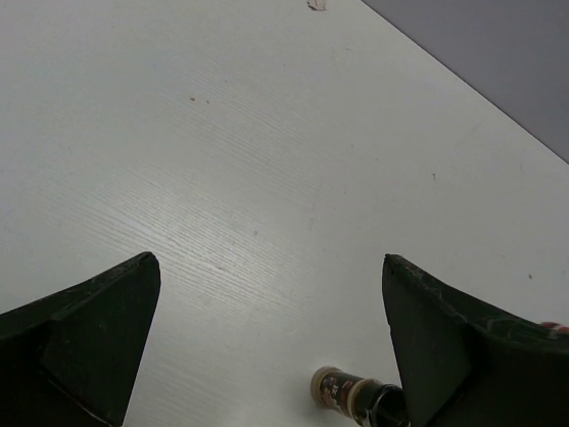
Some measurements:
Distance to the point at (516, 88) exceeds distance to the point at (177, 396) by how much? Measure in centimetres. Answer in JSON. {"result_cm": 21.0}
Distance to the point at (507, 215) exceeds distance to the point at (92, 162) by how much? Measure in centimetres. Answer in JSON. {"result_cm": 19.8}
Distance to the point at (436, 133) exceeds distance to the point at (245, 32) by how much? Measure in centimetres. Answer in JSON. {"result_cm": 8.5}
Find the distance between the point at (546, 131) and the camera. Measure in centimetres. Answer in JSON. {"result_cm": 60.4}
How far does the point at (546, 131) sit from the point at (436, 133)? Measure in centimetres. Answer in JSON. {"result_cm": 20.4}
